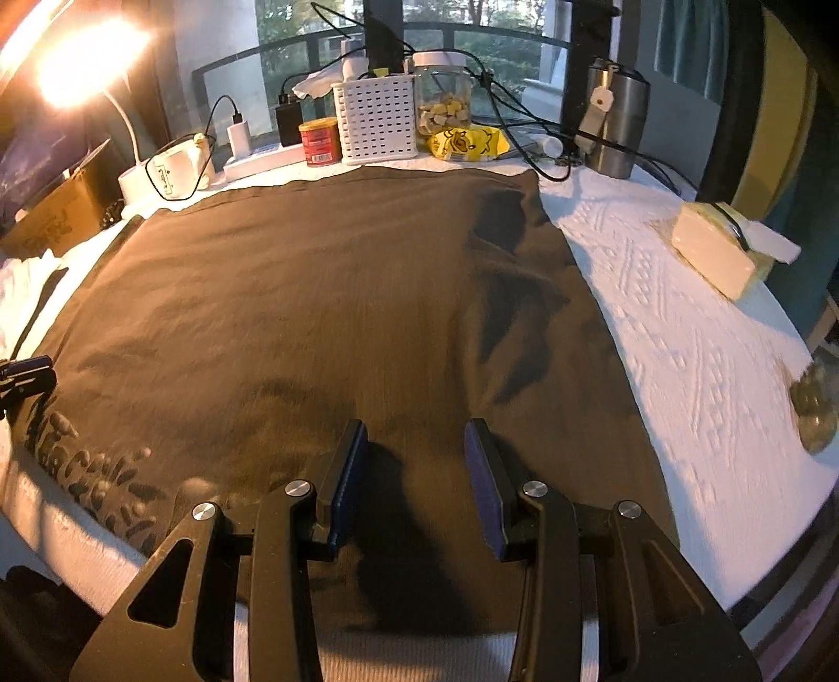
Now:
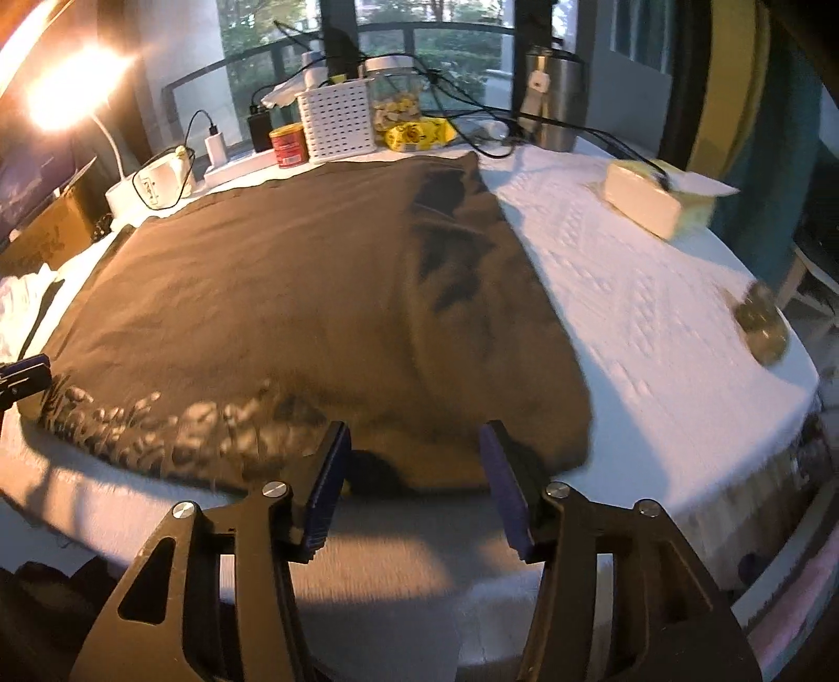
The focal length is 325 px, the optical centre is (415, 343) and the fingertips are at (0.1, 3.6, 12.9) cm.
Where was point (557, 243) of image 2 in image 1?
[630, 299]
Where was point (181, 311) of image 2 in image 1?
[179, 342]
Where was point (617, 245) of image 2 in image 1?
[688, 306]
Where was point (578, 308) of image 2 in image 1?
[654, 391]
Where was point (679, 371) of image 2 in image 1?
[741, 469]
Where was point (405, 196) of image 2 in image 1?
[459, 221]
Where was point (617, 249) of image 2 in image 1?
[688, 311]
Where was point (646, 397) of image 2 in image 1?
[711, 506]
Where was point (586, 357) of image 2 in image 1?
[661, 456]
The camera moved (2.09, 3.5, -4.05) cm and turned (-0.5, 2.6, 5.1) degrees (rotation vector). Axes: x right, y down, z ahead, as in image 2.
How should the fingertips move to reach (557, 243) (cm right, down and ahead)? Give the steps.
Same point in image 1: (630, 299)
Lens distortion: too large to triangulate
Depth by eye ≈ 22.6 cm
Right of the camera ≈ 11.0 cm
Down from the camera ≈ -7.7 cm
Offset = (right, down, depth) - fingertips = (11.0, -7.7, 22.6) - (0.1, 3.6, 12.9) = (10.9, -11.3, 9.7) cm
If I closed now, would that point be between the fingertips? no
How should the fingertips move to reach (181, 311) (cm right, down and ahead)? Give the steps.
Same point in image 1: (179, 342)
Lens distortion: too large to triangulate
Depth by eye ≈ 20.3 cm
Right of the camera ≈ -18.1 cm
Down from the camera ≈ -2.4 cm
Offset = (right, down, depth) - fingertips = (-18.1, -2.4, 20.3) - (0.1, 3.6, 12.9) = (-18.2, -6.0, 7.4) cm
If I closed now, would that point be between the fingertips? no
